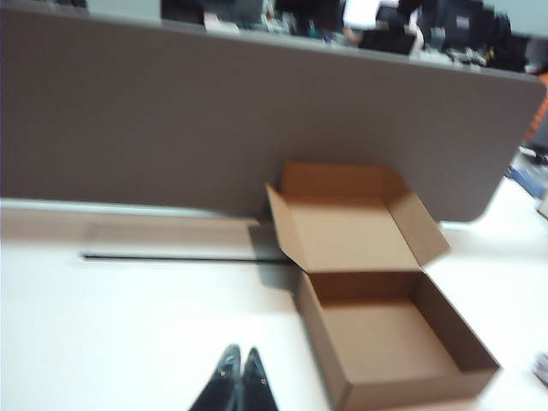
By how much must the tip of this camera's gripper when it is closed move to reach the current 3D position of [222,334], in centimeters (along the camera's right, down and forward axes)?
(-7.1, 13.6, 43.3)

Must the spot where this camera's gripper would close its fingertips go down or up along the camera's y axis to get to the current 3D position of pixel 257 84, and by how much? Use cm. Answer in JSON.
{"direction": "up", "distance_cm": 23.9}

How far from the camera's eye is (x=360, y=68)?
2.144 ft

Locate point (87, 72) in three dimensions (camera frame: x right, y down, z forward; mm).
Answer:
(-293, -204, 593)

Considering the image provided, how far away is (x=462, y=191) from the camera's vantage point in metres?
0.841

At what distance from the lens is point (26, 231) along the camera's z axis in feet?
2.150

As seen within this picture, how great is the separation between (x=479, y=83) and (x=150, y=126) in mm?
587

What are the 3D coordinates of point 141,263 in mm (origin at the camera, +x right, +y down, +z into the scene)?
(-225, 92, 629)

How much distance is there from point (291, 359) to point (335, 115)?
41.6 cm

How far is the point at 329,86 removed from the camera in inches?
26.07

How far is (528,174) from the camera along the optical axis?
123.1 centimetres

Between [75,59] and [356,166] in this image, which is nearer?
[75,59]

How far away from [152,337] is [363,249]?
0.352 metres

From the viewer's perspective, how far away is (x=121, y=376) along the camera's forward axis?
0.453 meters

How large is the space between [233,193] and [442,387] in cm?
47.2

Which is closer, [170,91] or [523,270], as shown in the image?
[170,91]

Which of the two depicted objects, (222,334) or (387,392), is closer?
(387,392)

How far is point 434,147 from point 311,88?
0.286m

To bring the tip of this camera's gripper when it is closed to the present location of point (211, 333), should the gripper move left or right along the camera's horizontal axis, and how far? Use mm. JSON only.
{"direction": "left", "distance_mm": 85}

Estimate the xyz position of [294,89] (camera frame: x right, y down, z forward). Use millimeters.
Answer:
(23, -197, 655)

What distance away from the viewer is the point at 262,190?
76.1 centimetres

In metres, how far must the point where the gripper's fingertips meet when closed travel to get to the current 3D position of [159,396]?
0.406

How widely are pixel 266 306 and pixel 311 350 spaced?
97mm

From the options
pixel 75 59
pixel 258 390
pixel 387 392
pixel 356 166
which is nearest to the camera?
pixel 258 390

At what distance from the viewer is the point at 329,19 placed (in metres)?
4.240

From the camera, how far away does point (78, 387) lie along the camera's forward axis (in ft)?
1.421

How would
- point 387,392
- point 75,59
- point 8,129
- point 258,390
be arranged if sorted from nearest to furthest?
point 258,390
point 387,392
point 75,59
point 8,129
